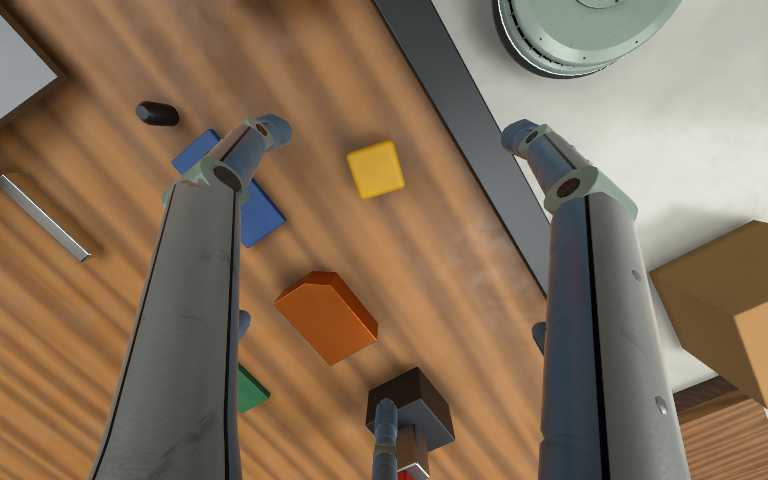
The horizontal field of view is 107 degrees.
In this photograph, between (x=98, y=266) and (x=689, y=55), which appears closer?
(x=98, y=266)

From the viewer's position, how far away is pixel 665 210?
1.100m

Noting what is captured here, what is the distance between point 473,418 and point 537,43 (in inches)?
33.27

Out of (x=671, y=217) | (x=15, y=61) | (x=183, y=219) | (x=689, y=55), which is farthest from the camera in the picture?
(x=671, y=217)

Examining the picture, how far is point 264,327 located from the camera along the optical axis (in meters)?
0.318

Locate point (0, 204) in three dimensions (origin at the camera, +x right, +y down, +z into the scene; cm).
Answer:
(-37.7, -3.5, 28.1)

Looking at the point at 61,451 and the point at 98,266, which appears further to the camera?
the point at 61,451

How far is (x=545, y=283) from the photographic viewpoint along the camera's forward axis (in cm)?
27.6

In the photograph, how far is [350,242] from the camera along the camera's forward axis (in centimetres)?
28.2

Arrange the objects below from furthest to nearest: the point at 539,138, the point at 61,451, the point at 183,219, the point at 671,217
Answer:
the point at 671,217 → the point at 61,451 → the point at 539,138 → the point at 183,219

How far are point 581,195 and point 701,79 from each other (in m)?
1.449

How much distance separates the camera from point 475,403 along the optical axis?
1.128ft

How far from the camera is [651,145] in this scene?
1026 mm

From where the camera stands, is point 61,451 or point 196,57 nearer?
point 196,57

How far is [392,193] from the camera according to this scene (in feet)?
0.867

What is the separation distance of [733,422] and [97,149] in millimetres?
2248

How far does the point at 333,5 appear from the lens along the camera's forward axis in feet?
0.717

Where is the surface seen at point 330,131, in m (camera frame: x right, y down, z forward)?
(-0.046, -0.094, 0.248)

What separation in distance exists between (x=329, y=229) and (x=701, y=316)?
4.725 feet

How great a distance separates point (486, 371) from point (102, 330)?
442mm

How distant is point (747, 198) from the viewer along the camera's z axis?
1.075 meters

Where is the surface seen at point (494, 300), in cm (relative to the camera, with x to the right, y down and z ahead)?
(11.5, 6.3, 29.7)
